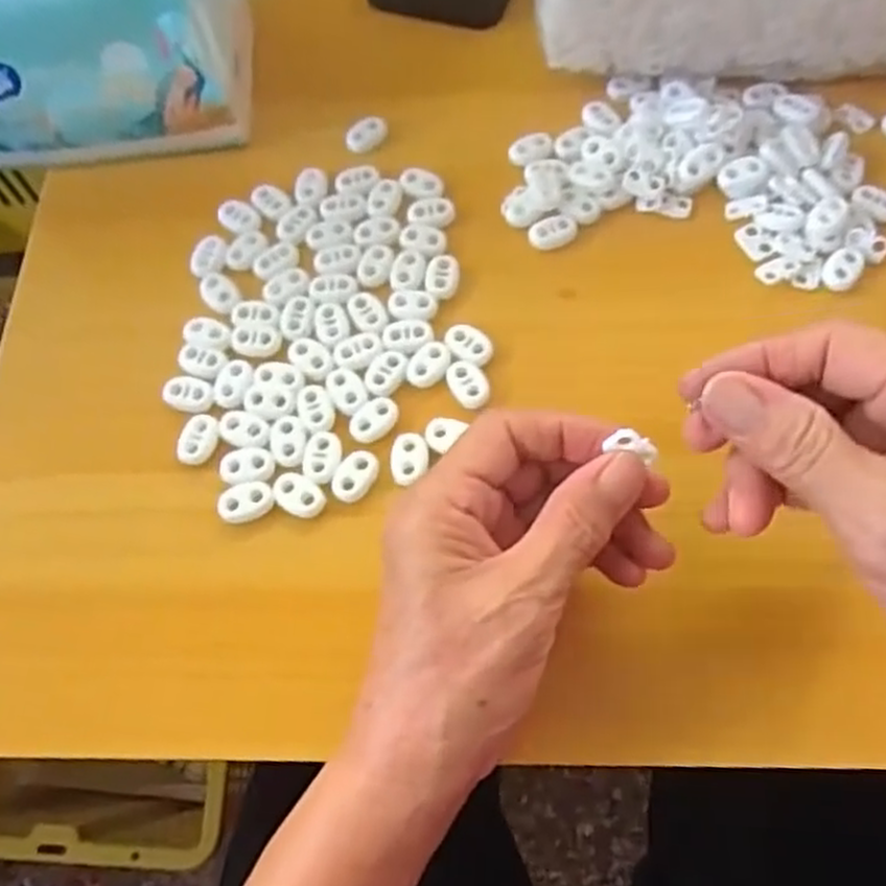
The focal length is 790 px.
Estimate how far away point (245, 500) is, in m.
0.320
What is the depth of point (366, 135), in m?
0.397
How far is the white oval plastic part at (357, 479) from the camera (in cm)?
32.4
